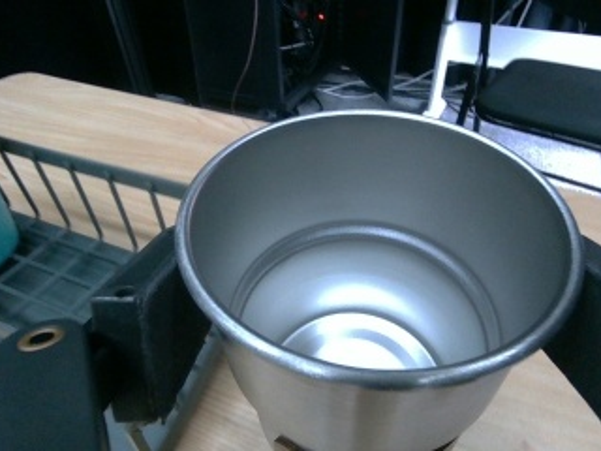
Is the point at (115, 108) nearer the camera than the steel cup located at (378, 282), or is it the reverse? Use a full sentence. Of the point at (115, 108) and the steel cup located at (378, 282), the camera is closer to the steel cup located at (378, 282).
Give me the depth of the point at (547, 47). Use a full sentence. The point at (547, 47) sits 135.7 cm from the camera.
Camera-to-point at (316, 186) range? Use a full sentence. The point at (316, 186) appears at a camera distance of 11.2 cm.
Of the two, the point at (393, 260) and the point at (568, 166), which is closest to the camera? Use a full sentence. In the comparison between the point at (393, 260) and the point at (568, 166), the closer to the camera is the point at (393, 260).
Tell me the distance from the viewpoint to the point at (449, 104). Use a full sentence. The distance from the camera to the point at (449, 104) is 182.2 cm.
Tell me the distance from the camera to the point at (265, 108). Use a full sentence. Relative to the camera, the point at (265, 108) sits at a depth of 161.2 cm.
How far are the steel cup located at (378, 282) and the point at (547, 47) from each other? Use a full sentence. Measured in 3D, the distance from the steel cup located at (378, 282) to the point at (547, 47) is 161.4 cm.
